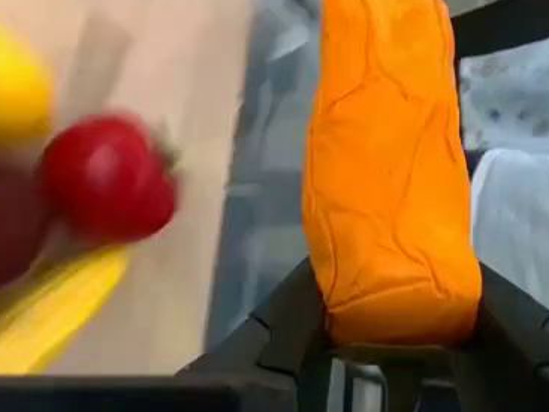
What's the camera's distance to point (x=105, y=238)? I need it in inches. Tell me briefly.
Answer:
It's roughly 10.7 in from the lens.
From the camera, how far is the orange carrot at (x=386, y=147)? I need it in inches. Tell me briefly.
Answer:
It's roughly 3.3 in from the lens.
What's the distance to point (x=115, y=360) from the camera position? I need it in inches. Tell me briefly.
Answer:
It's about 12.3 in away.
